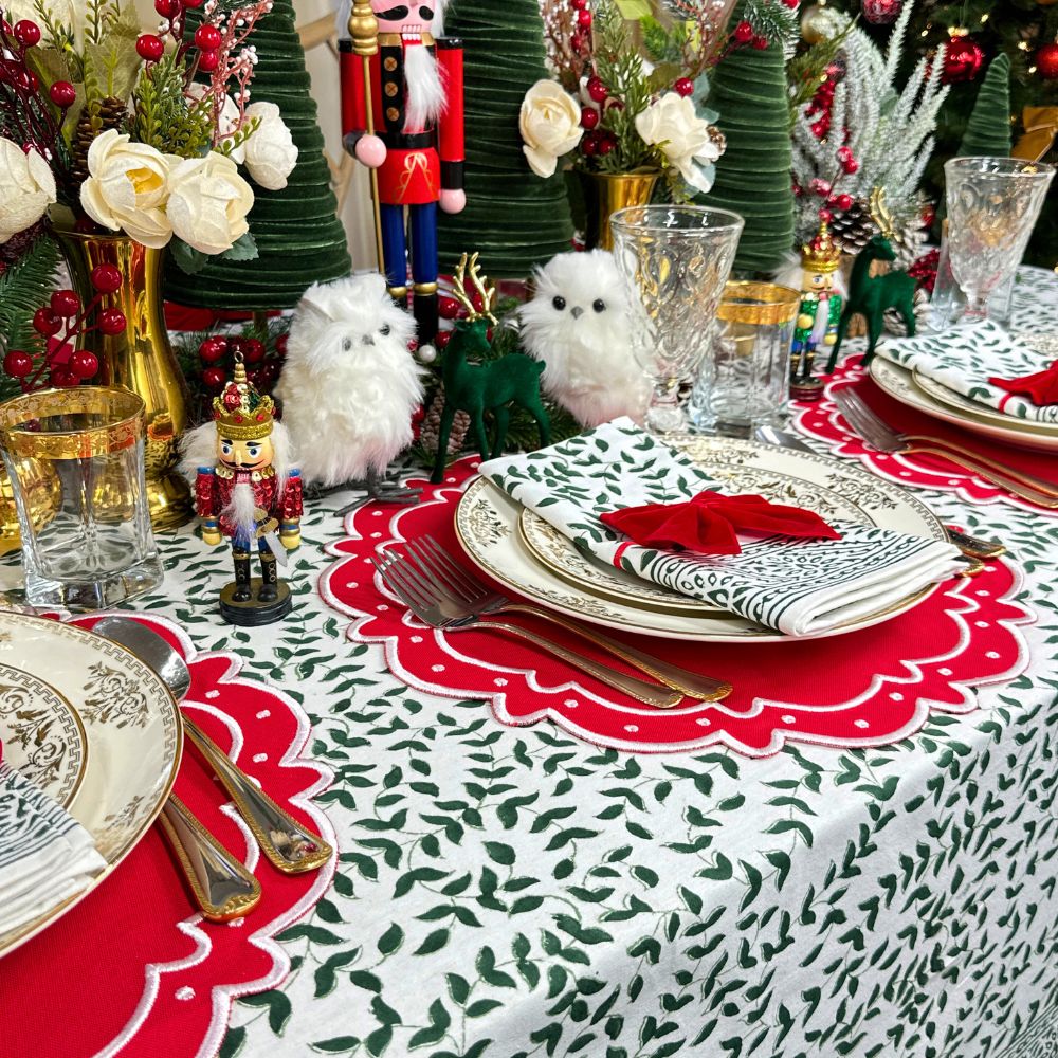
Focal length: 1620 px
<question>which one is more distant the gold-patterned dinner plate at x=739, y=476 or the nutcracker figurine at x=250, y=499</question>
<answer>the gold-patterned dinner plate</answer>
<question>Looking at this photo, what's the depth of the gold vase at x=139, y=359? Report lengths in cm.</question>
<answer>96.2 cm</answer>
<question>how wide the nutcracker figurine at x=250, y=499 is? Report lengths in cm.</question>
<answer>5.6 cm</answer>
<question>Which spans more at its longest, the nutcracker figurine at x=250, y=499 or the gold vase at x=139, y=359?</question>
<answer>the gold vase</answer>
<question>Report the depth value at the folded white napkin at x=718, y=580. Report lengths in cm.</question>
<answer>83.2 cm</answer>
